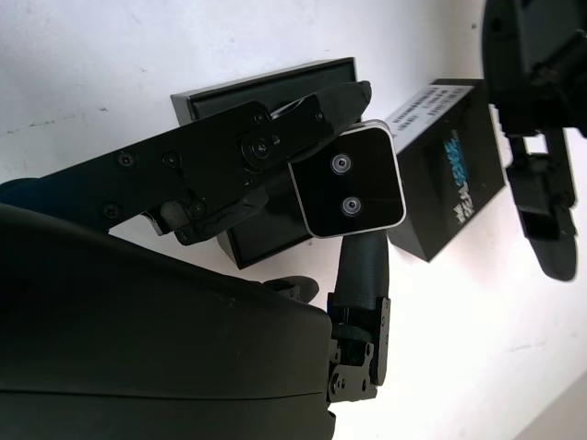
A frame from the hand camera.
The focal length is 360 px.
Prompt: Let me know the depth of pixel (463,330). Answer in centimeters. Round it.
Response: 38 centimeters

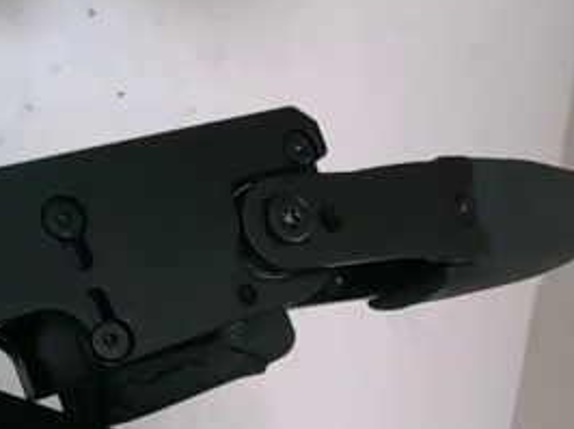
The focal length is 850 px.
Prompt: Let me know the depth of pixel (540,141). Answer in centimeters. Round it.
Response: 79 centimeters

